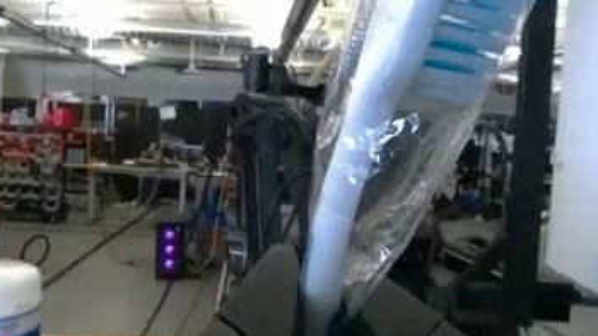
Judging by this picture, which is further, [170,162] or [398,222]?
[170,162]

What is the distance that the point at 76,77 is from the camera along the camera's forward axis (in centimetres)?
451.2

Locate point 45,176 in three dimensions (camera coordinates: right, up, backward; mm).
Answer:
(-2050, -69, -4330)

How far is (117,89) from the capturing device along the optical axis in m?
4.566

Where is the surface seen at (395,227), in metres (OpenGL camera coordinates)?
(0.014, -0.009, -0.083)

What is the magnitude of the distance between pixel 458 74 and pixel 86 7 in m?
4.808

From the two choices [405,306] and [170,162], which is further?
[170,162]

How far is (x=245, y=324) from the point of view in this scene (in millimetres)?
73

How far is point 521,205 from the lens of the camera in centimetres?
77.4

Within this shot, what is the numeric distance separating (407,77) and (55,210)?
15.411 ft

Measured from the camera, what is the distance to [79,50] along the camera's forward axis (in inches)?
177.70

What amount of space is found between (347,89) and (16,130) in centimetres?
483.1

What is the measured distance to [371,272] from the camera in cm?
8.3

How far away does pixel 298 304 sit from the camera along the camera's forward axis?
0.082 m

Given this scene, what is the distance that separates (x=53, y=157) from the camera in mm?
4369

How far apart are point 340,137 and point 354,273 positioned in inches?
0.81

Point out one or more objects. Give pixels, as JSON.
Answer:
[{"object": "clear wrapper", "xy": [462, 17]}]
